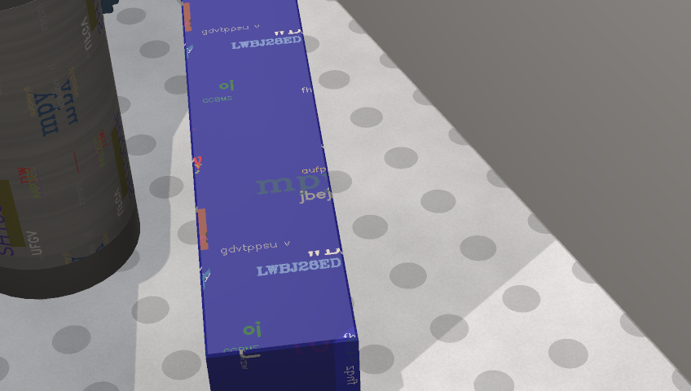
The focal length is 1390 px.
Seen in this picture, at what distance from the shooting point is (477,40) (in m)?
1.080

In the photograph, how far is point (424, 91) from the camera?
1.206 meters

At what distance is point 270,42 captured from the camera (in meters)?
0.540

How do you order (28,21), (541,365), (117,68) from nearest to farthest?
(28,21) < (541,365) < (117,68)

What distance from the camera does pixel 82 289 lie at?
1.634 feet

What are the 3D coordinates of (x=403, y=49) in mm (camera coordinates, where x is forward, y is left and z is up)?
(1215, -51, 128)

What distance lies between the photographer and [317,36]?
61.0cm

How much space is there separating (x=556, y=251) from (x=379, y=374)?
86 mm

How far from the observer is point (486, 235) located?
0.513 metres

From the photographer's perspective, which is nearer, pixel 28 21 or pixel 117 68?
pixel 28 21

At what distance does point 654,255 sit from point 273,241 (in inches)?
21.33

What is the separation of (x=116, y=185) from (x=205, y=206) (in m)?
0.038

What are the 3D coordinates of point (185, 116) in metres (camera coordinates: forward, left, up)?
(0.571, 0.066, 0.032)

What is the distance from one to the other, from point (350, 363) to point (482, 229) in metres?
0.106

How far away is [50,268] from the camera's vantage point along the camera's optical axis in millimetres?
486

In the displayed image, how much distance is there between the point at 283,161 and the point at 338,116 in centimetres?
8.6

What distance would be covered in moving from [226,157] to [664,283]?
0.530 meters

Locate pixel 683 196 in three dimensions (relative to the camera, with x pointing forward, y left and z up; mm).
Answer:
(888, -216, -1)

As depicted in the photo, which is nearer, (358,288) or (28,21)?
(28,21)

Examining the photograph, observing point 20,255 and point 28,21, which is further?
point 20,255

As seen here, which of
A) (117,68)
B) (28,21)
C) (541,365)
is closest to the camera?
(28,21)

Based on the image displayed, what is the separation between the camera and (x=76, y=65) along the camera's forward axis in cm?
44.4

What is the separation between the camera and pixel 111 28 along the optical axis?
620 millimetres
